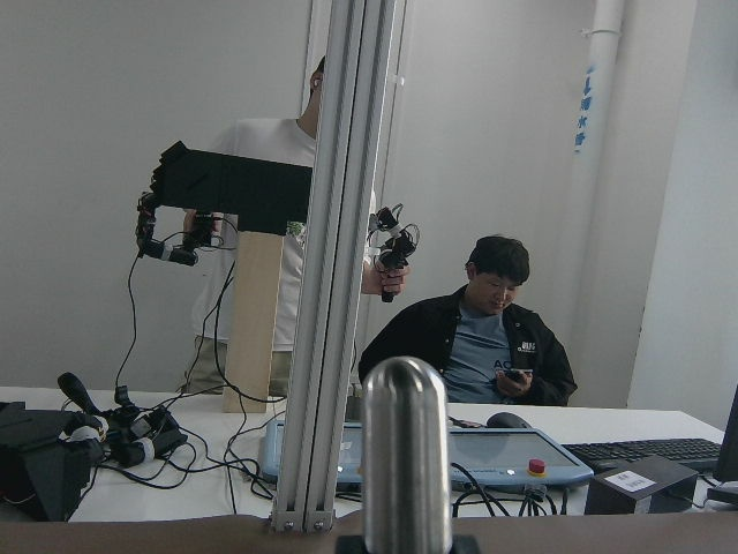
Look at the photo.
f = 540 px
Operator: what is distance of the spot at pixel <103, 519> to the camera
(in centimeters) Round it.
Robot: 74
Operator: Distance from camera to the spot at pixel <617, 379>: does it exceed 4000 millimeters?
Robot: no
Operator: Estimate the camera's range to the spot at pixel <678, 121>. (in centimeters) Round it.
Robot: 204
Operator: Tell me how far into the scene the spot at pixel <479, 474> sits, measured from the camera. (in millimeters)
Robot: 937
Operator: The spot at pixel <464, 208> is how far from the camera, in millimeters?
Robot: 2518
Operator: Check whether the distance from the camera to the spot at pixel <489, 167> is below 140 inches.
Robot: yes
